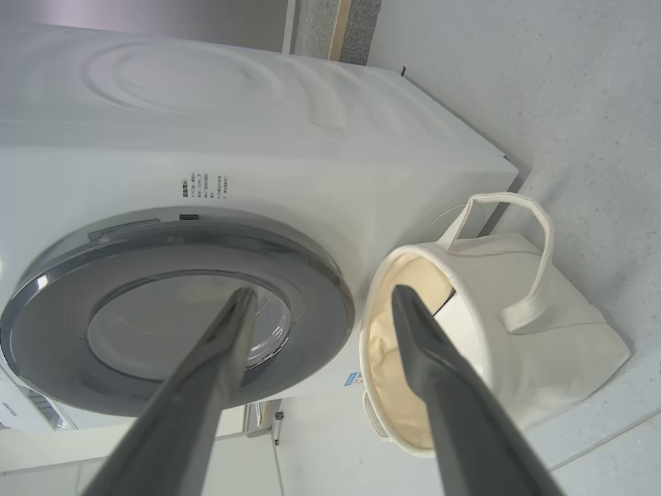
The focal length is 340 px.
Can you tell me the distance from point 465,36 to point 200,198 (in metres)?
0.574

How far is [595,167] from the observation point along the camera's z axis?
425 millimetres

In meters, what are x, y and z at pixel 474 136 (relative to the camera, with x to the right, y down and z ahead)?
(0.237, -0.184, 0.563)

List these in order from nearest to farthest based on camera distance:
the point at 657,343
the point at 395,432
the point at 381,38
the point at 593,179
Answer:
the point at 657,343, the point at 593,179, the point at 395,432, the point at 381,38

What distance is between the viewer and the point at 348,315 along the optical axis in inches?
21.22

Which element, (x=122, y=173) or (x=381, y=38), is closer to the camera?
(x=122, y=173)

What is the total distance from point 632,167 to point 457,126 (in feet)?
0.864

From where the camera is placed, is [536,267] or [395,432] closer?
[536,267]

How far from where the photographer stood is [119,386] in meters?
0.559

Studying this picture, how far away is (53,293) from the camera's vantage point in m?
0.361

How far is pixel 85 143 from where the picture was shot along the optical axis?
0.985 feet

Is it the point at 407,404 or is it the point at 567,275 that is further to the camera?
the point at 407,404

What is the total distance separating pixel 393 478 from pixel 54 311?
93.9cm

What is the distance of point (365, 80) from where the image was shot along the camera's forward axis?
2.206ft

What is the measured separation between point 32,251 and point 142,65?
0.284 meters

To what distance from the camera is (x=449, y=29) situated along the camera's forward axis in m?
0.658

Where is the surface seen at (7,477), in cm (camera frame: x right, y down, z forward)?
(-190.3, 135.0, 183.6)

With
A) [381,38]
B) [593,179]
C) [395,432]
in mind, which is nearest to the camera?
[593,179]

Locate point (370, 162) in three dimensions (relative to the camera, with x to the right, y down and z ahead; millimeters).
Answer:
(46, -101, 403)

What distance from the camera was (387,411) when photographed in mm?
533

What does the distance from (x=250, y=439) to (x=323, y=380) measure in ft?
5.950

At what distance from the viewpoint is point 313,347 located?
0.596 meters

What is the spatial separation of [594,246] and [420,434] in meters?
0.343
